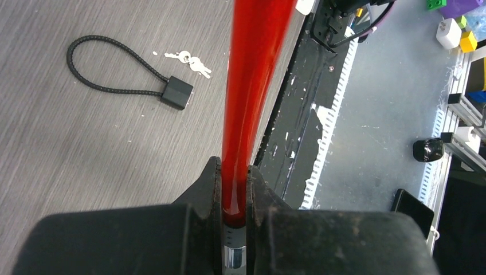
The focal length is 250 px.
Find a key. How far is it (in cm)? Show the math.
Position in the image: (196, 65)
Edges: (190, 58), (209, 78)
Size in the image = √((209 − 190)² + (78 − 58)²) = 28 px
Real size ≈ 3.6 cm
Depth = focal length × real size / size in the image = 250 × 3.6 / 28 = 32.1 cm
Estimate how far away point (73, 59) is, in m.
0.272
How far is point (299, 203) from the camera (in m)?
0.425
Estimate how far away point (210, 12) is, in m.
0.348
